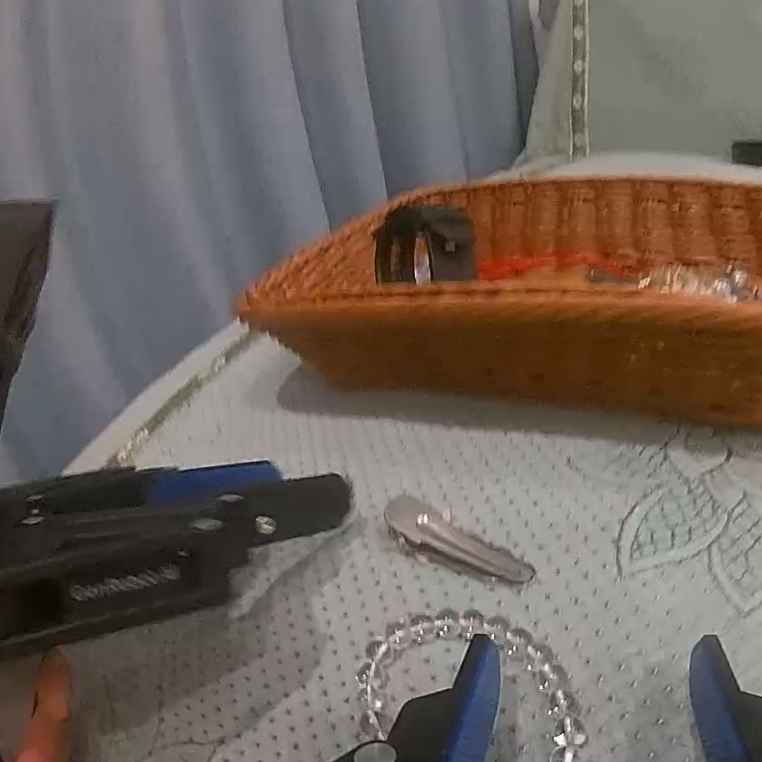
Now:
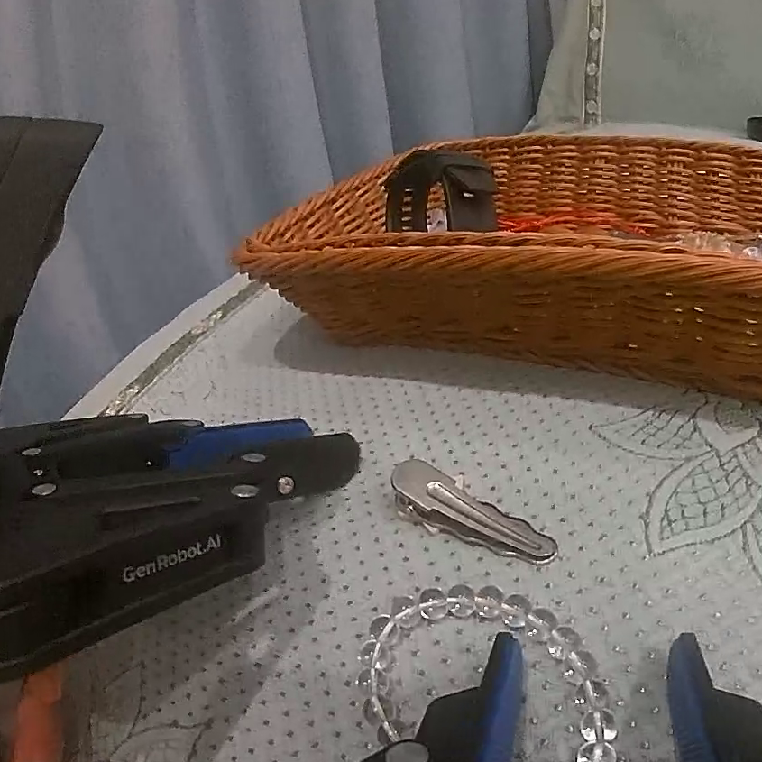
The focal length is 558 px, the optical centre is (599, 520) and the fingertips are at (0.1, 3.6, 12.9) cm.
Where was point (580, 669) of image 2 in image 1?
[552, 680]
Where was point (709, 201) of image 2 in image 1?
[683, 235]
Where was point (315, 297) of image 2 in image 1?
[311, 345]
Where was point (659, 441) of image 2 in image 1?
[632, 470]
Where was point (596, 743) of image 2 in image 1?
[566, 747]
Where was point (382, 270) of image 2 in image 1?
[371, 322]
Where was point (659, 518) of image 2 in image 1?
[630, 542]
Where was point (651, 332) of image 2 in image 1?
[621, 369]
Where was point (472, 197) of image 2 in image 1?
[453, 250]
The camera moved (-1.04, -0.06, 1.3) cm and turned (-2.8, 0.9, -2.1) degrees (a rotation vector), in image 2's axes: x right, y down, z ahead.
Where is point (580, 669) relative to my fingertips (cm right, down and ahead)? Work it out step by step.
In image 1: (552, 680)
Lens distortion: small
Without the rotation = (552, 680) rotated by (2.8, -0.9, 2.1) degrees = (539, 649)
Parallax in x = 539 - 580 = -41 px
Pixels from centre = 539 - 599 = -60 px
Depth = (focal length · move right - pixels from centre · move ahead) / parallax = (558 · (-1.04) - (-60) · 1.3) / (-41) = (-580.32 - (-78)) / (-41) = -502.32 / (-41) = 12.3 cm
Right of the camera = (x - centre x) · depth / focal length = (580 - 599) · 12.3 / 558 = -0.4 cm
Down from the camera = (y - centre y) · depth / focal length = (669 - 520) · 12.3 / 558 = 3.3 cm
From the fingertips = (right, down, depth) - fingertips = (-0.4, 3.3, 12.3) - (0.1, 3.6, 12.9) = (-0.5, -0.3, -0.6) cm
Would closing now pinch that exact spot? yes
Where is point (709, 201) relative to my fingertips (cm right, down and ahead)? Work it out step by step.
In image 1: (683, 235)
Lens distortion: too large to triangulate
Estimated depth ≈ 27.0 cm
Right of the camera ≈ 6.1 cm
Down from the camera ≈ -17.8 cm
From the fingertips = (right, down, depth) - fingertips = (6.1, -17.8, 27.0) - (0.1, 3.6, 12.9) = (6.0, -21.4, 14.1) cm
Would closing now pinch that exact spot? no
